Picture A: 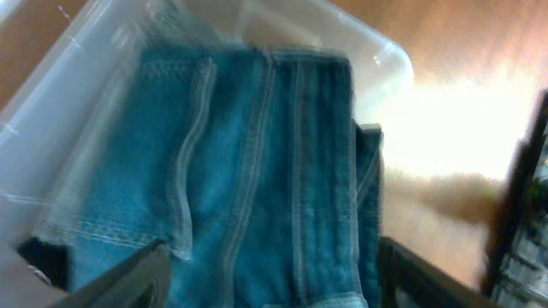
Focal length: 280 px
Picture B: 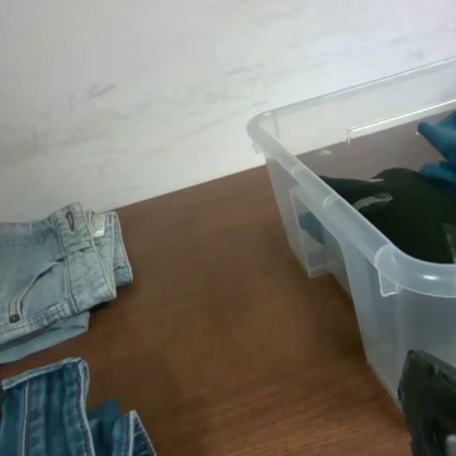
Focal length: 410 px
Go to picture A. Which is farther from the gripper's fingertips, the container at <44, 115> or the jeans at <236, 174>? container
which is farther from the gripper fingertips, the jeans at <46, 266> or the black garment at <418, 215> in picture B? jeans
